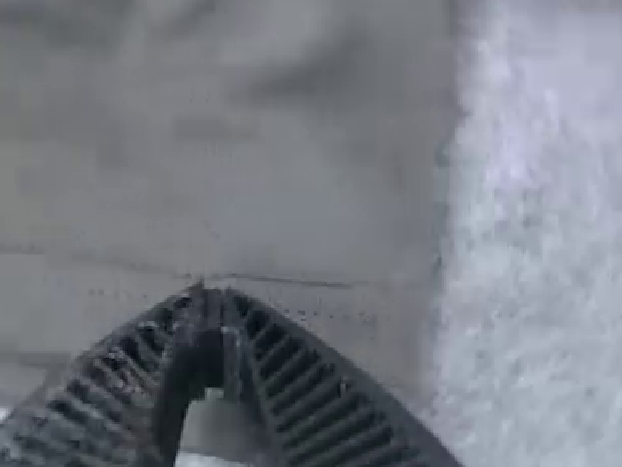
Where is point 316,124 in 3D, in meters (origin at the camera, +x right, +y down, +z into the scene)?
(0.001, -0.021, 0.138)

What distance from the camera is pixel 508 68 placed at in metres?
0.147

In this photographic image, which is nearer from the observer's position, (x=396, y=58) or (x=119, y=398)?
(x=119, y=398)

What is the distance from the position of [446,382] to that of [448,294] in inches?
0.66

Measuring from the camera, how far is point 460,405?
0.467 feet

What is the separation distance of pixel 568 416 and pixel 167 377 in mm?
82

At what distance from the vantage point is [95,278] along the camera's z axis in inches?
5.17

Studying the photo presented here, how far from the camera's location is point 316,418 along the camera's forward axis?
3.85 inches

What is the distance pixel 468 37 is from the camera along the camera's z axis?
14.6 cm

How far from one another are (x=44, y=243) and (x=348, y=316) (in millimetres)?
58

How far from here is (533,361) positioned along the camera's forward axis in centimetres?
14.5

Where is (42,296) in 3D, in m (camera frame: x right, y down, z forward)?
(-0.049, 0.011, 0.130)

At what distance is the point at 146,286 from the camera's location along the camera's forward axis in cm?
13.2

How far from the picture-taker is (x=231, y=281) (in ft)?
0.442

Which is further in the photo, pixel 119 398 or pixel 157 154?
pixel 157 154

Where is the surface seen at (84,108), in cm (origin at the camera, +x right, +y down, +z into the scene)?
(-4.3, -2.4, 13.4)

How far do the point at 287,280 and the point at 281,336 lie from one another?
0.81 inches

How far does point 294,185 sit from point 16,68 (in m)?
0.057

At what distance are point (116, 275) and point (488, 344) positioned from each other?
2.83 inches

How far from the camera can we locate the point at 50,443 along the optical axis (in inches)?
3.55

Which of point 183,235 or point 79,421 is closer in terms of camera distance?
point 79,421
